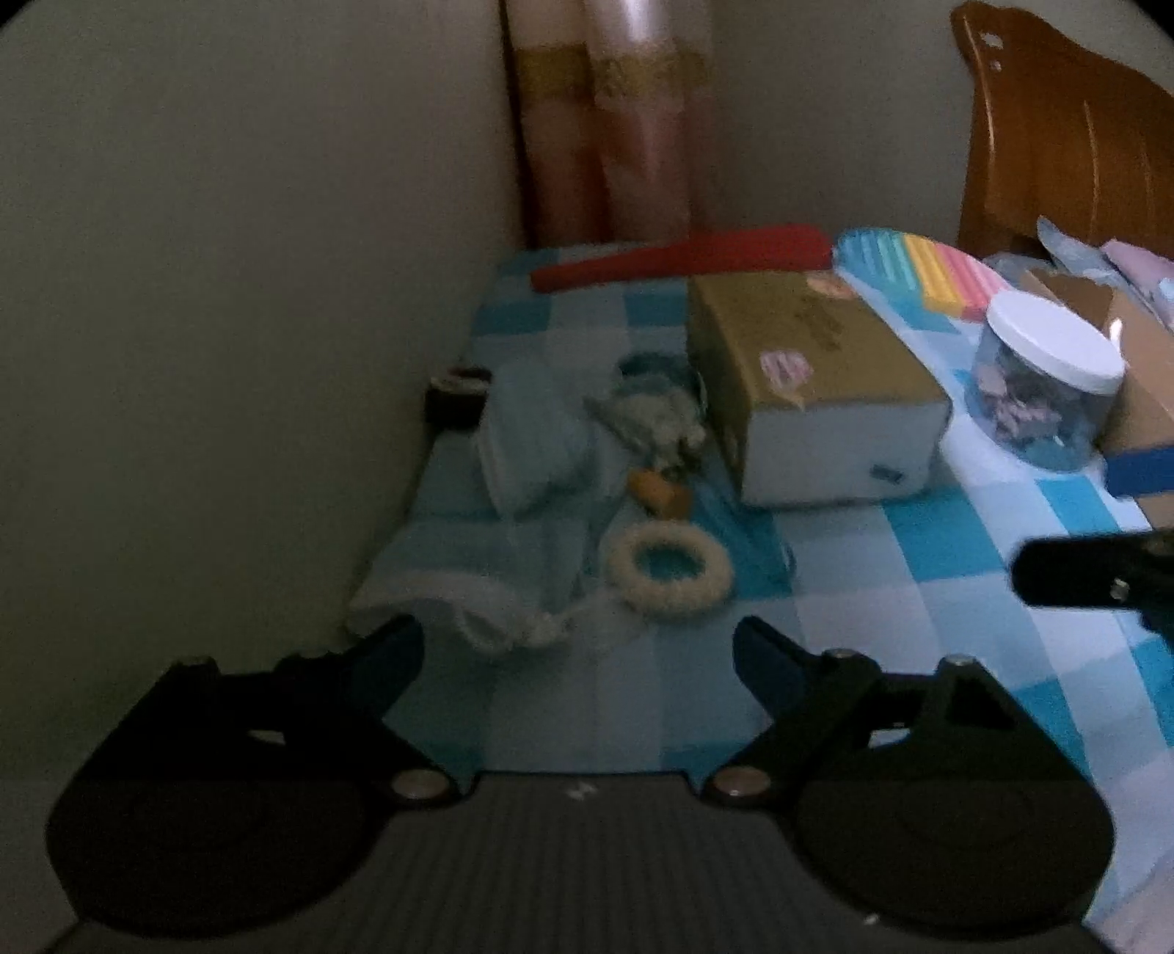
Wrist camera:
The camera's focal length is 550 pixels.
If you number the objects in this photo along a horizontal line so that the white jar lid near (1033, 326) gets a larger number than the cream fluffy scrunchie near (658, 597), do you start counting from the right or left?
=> Left.
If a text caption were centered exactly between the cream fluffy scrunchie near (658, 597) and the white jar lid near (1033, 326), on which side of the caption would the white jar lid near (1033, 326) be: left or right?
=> Right.
